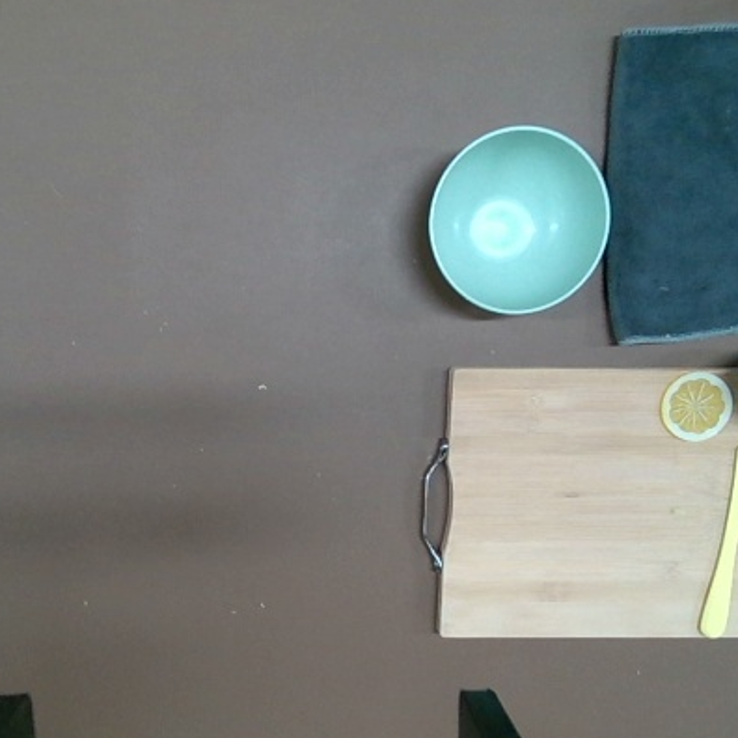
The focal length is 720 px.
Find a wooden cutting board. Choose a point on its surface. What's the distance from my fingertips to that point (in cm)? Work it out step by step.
Where the fingertips would meet: at (249, 703), depth ≈ 16.4 cm
Wooden cutting board: at (584, 530), depth ≈ 61.6 cm
Forward = object depth - fingertip depth = 61.6 - 16.4 = 45.2 cm
Right of the fingertips ≈ 25.7 cm
Down from the fingertips ≈ 1.7 cm
Straight-line distance = sqrt(forward^2 + right^2 + down^2) = sqrt(45.2^2 + 25.7^2 + 1.7^2) = 52.0 cm
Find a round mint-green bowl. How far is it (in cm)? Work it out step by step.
Location: (522, 205)
Edges: (519, 127), (519, 314)
Size in pixels = 314 - 127 = 187 px
Physical size ≈ 13.4 cm
Distance from the camera = focal length * physical size / size in pixels = 720 * 13.4 / 187 = 51.6 cm
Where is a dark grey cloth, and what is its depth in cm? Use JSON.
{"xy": [684, 168], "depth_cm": 56.5}
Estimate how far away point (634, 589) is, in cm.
62.6
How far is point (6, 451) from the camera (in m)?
0.609
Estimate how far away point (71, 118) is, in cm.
55.8
